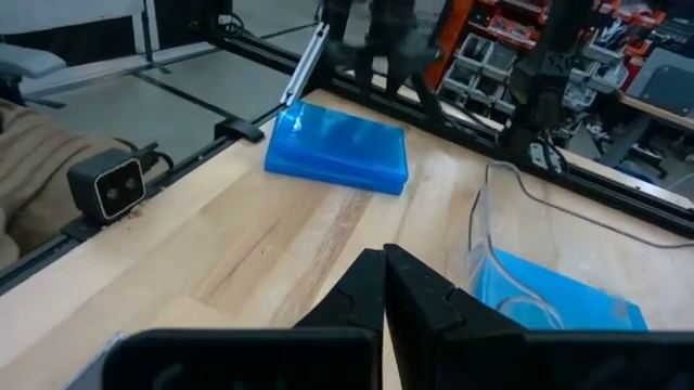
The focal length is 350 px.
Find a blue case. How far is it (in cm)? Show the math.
Pixel: (331, 146)
Edge pixels: (273, 134), (405, 159)
Size in pixels = √((405 - 273)² + (159 - 134)²) = 134 px
Physical size ≈ 17.2 cm
Distance from the camera = focal length · physical size / size in pixels = 350 · 17.2 / 134 = 44.9 cm
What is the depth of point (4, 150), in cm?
57.4
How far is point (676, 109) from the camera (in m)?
1.70
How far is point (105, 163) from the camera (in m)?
0.28
